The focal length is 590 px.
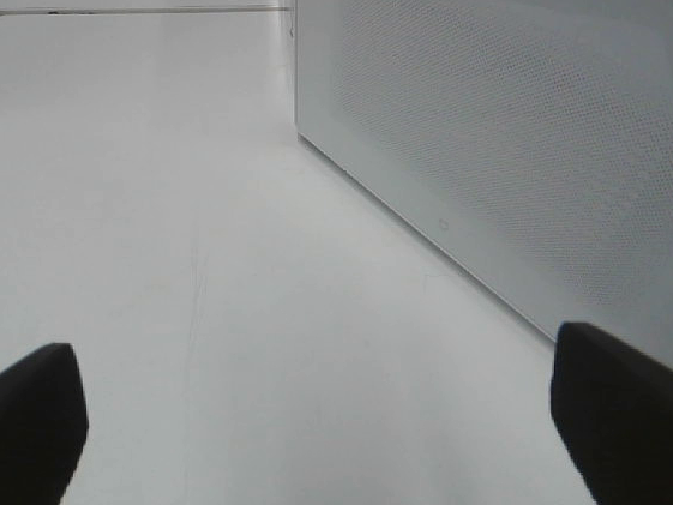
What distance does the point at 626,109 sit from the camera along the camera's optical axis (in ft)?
0.948

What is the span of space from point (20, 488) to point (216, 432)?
28.0cm

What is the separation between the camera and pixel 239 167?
1.702ft

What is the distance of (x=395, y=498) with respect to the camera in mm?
348

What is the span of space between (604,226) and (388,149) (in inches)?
6.80

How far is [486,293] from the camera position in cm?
44.4

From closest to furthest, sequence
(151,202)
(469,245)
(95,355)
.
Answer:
(95,355), (469,245), (151,202)

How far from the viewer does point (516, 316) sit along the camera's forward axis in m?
0.433

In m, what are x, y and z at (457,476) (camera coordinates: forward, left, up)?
(0.357, -0.071, -0.132)

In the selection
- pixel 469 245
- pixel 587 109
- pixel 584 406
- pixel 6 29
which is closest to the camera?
pixel 584 406

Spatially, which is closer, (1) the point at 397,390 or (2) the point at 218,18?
(1) the point at 397,390

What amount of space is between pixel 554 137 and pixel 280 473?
247 mm

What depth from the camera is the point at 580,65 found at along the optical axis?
11.67 inches

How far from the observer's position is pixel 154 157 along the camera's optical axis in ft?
1.713

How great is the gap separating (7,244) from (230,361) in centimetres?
20.7

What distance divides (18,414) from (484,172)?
331 millimetres

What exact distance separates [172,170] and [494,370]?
0.310 m

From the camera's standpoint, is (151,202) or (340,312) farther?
(151,202)

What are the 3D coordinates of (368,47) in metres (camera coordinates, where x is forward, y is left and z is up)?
(0.410, -0.023, 0.143)

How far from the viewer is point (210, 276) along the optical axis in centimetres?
44.2

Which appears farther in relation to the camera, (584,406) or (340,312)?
(340,312)

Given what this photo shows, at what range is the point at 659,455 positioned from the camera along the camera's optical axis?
0.091m

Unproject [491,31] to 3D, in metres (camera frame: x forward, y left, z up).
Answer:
(0.326, -0.085, 0.122)
